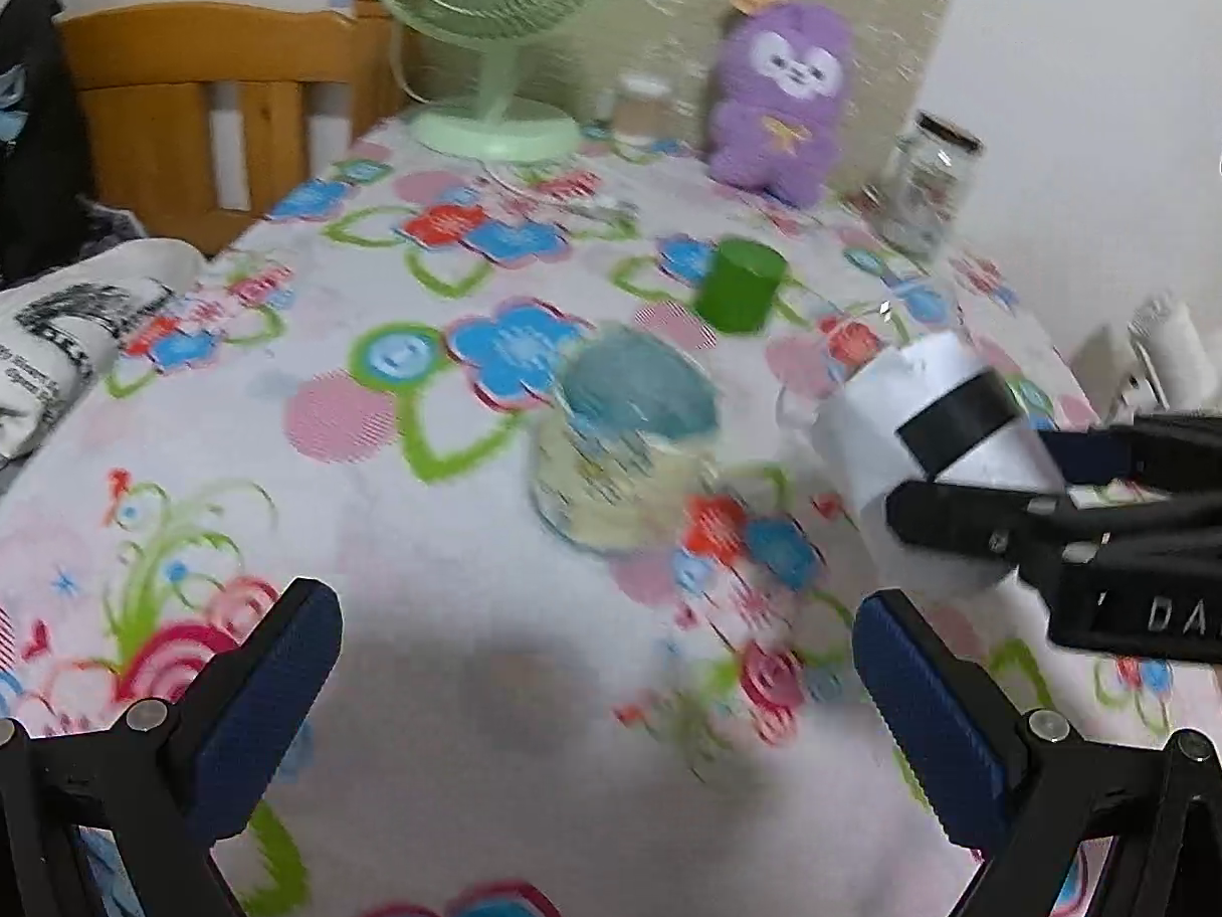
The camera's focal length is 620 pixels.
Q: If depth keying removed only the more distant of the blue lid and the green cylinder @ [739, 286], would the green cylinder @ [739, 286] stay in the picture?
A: no
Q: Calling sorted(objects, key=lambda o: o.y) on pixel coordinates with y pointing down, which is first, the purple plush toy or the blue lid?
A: the purple plush toy
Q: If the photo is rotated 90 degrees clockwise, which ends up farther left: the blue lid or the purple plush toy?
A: the blue lid
